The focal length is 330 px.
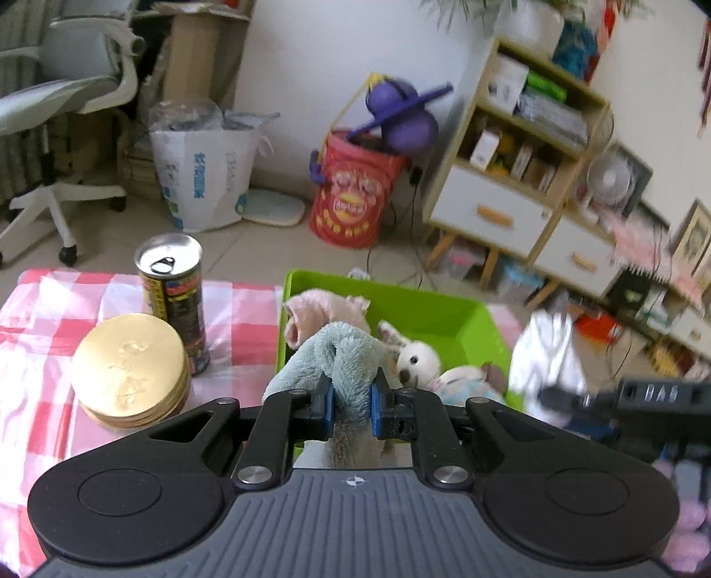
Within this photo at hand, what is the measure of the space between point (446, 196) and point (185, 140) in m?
0.754

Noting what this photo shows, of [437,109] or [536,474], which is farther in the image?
[437,109]

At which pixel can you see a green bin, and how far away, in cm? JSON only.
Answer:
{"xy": [445, 311], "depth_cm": 39.6}

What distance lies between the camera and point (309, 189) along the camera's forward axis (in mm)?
1215

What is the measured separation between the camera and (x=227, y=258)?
2.956 feet

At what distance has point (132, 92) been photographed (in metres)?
0.671

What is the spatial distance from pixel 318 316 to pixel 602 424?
9.55 inches

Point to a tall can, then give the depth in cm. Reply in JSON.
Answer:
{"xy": [173, 294], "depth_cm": 21.4}

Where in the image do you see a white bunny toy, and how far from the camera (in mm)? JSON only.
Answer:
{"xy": [418, 360], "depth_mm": 319}

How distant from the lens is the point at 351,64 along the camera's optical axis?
905mm

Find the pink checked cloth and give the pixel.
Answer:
[45,329]

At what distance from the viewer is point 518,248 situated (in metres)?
0.948

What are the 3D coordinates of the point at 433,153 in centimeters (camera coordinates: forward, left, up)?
(103.2, -26.7, 50.0)

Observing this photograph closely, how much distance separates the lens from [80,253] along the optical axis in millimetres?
734

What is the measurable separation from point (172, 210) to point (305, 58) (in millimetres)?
674

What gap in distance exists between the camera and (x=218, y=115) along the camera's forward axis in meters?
0.826

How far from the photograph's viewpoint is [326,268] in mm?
982

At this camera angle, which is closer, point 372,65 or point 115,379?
point 115,379

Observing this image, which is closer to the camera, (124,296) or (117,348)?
(117,348)

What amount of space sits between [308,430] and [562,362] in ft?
0.580

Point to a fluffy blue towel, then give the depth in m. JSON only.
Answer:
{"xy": [342, 356], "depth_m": 0.126}

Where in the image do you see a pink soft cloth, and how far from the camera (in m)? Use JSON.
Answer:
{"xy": [327, 311], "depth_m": 0.305}

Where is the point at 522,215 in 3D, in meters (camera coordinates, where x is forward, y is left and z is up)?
(0.878, -0.499, 0.251)
